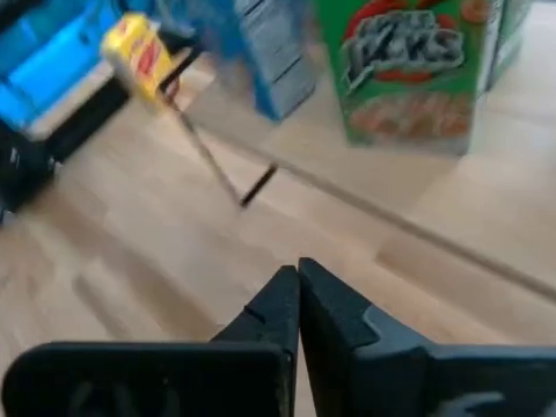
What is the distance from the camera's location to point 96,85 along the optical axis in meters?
0.717

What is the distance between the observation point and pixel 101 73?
0.744 meters

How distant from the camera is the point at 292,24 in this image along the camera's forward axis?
0.243 meters

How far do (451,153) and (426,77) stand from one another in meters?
0.055

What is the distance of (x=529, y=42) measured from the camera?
252 millimetres

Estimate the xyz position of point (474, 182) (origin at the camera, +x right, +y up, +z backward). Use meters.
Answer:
(0.106, 0.014, -0.207)

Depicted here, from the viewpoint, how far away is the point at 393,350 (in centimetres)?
5.8

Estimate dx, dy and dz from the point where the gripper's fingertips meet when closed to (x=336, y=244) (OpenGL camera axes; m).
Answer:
(0.052, -0.018, -0.271)

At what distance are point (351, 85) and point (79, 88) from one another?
0.710 m

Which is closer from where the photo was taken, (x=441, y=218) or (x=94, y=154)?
(x=441, y=218)

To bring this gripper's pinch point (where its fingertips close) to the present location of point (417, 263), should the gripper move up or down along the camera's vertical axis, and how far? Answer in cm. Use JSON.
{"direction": "down", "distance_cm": 3.1}

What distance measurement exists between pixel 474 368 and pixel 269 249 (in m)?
0.369

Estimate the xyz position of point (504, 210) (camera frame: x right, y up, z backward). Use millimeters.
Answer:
(114, -1, -194)

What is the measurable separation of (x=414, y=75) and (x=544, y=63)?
11.3cm

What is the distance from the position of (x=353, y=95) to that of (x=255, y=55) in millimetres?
69

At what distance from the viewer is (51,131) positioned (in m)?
0.648

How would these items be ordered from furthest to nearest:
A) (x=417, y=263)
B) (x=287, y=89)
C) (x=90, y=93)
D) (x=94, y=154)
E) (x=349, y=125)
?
(x=90, y=93)
(x=94, y=154)
(x=417, y=263)
(x=287, y=89)
(x=349, y=125)

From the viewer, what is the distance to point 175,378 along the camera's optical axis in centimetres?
3.5

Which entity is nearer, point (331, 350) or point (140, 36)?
point (331, 350)

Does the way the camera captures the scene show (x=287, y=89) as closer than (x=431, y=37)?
No

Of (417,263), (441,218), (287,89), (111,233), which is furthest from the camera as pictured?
(111,233)

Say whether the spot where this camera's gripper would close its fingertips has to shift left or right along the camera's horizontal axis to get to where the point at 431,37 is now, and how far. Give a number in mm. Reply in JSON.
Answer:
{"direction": "right", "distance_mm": 62}

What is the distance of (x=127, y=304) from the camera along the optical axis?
1.375ft

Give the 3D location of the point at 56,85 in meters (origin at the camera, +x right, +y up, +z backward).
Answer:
(-1.579, 0.879, -2.593)

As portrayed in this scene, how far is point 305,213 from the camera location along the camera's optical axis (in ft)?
1.357

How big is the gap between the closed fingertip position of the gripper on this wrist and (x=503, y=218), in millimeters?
135
